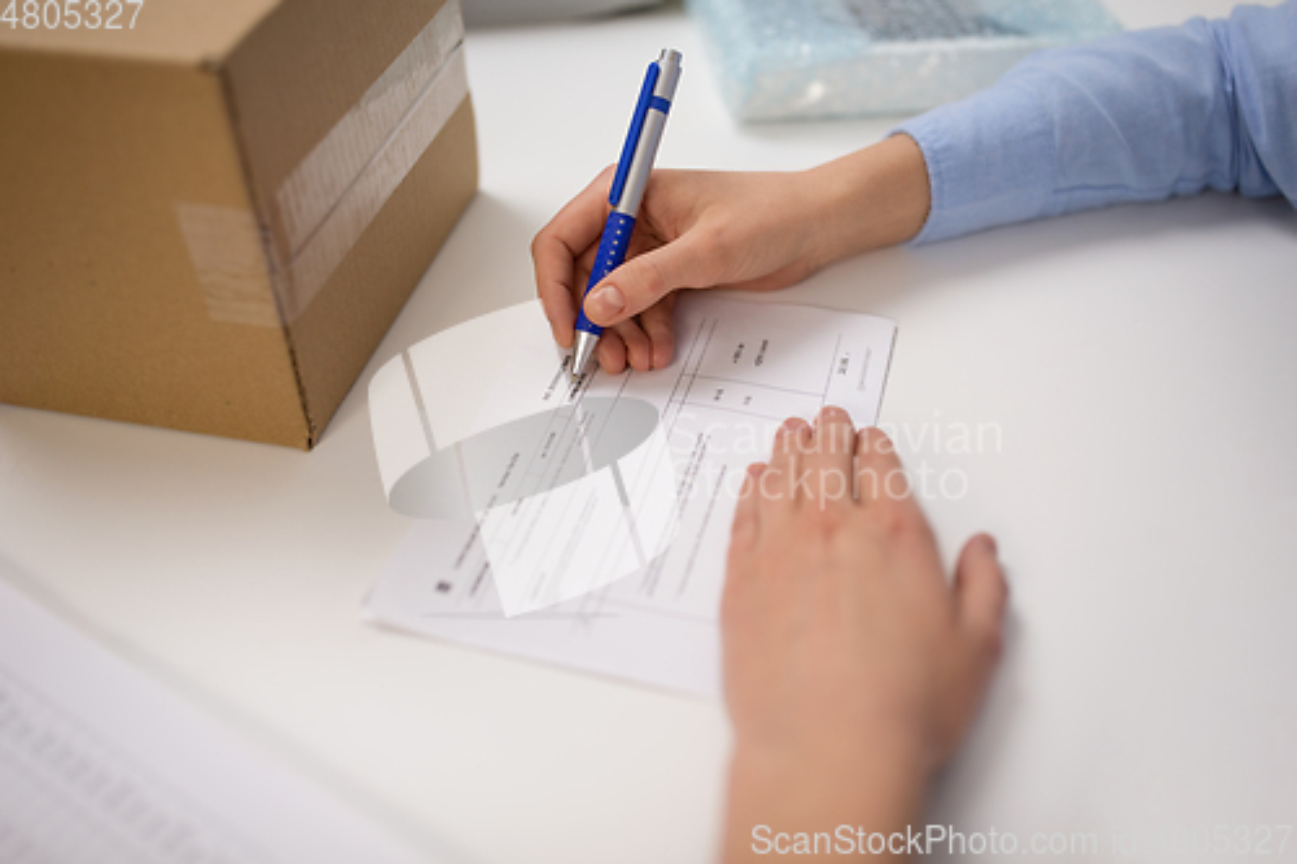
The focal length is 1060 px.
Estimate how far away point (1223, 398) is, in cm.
36.8
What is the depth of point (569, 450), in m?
0.352
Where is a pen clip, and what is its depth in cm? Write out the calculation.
Pixel: (634, 136)
Opposite edges: (613, 206), (654, 63)
Size in the image = √((654 - 613)² + (206 - 63)²) = 149 px
True size ≈ 5.3 cm
Distance = focal length · true size / size in the image = 1060 · 5.3 / 149 = 37.7 cm
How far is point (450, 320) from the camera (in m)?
0.402
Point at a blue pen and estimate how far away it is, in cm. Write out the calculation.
Pixel: (629, 190)
Opposite edges: (574, 377), (670, 50)
Size in the image = √((670 - 574)² + (377 - 50)²) = 341 px
True size ≈ 12.1 cm
Distance = focal length · true size / size in the image = 1060 · 12.1 / 341 = 37.6 cm
